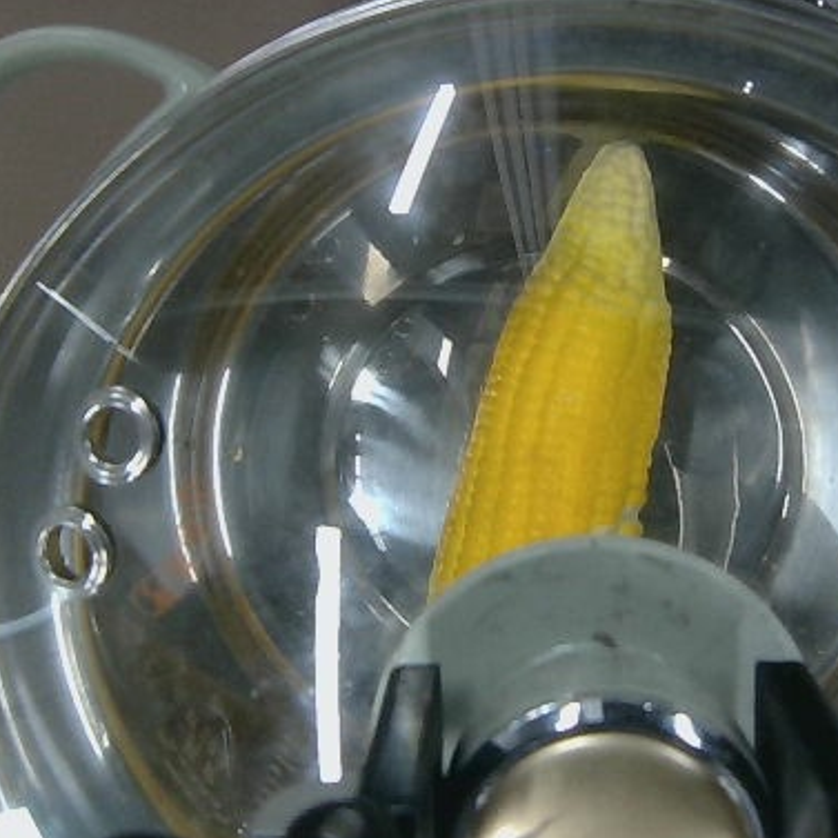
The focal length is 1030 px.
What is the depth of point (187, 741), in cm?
22.8
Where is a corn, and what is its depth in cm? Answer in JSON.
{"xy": [572, 396], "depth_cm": 23.4}
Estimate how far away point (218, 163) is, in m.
0.189
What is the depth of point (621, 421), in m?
0.237
